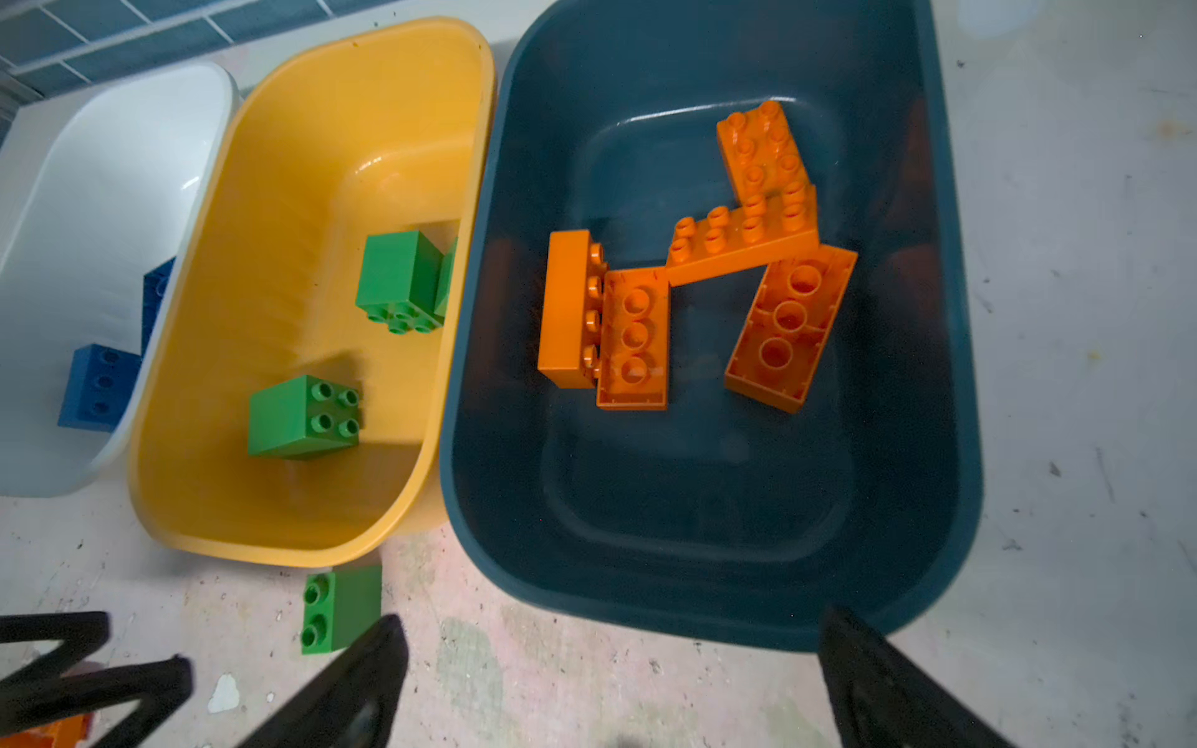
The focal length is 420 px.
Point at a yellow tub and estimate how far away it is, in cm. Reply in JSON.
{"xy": [355, 141], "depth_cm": 26.9}
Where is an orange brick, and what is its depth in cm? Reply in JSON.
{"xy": [804, 284], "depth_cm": 17.7}
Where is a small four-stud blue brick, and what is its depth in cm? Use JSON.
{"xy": [110, 367], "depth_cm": 27.1}
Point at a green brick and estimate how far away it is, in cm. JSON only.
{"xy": [305, 416], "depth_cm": 21.0}
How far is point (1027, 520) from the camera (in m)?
0.158
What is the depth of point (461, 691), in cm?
19.5
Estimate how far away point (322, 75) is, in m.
0.235
